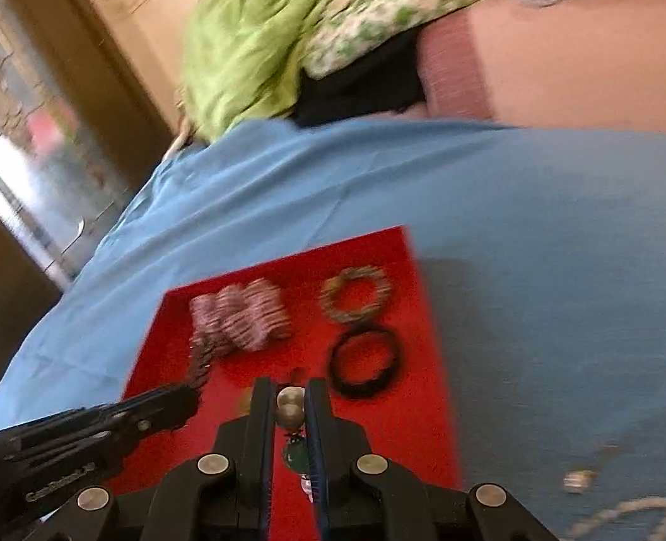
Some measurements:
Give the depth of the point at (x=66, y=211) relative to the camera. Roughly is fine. 87 cm
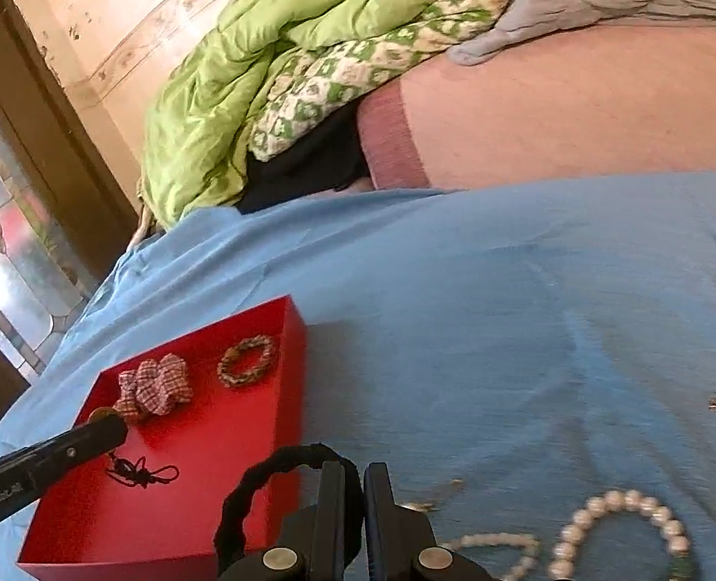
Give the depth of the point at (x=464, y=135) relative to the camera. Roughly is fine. 53 cm
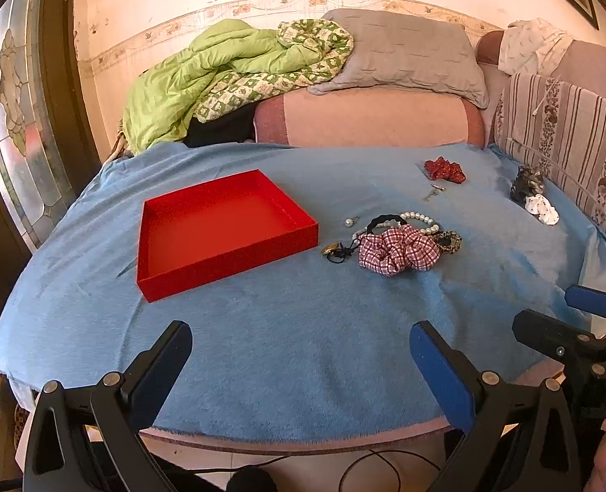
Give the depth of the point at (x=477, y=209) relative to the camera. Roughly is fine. 40 cm
